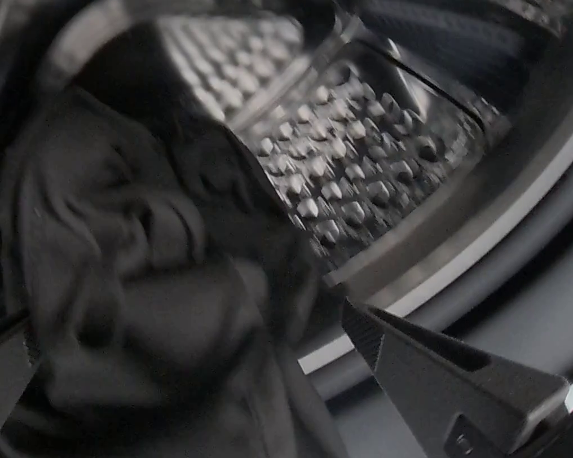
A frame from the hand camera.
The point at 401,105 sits 9.8 inches from the camera.
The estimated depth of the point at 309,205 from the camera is 11.4 inches.
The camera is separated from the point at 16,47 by 3.9 inches.
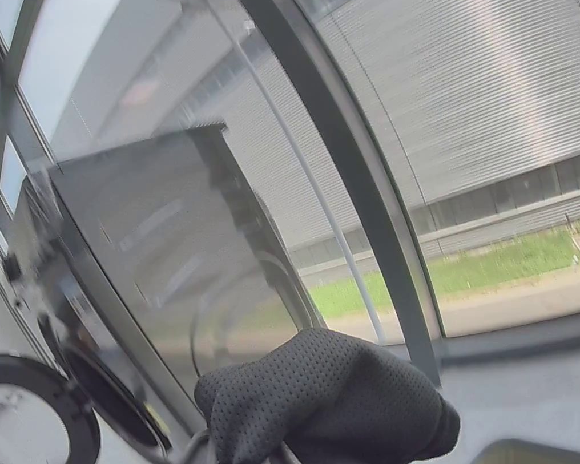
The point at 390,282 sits 26.9 inches from the camera.
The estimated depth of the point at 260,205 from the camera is 23.3 inches.
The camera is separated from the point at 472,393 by 25.8 inches.
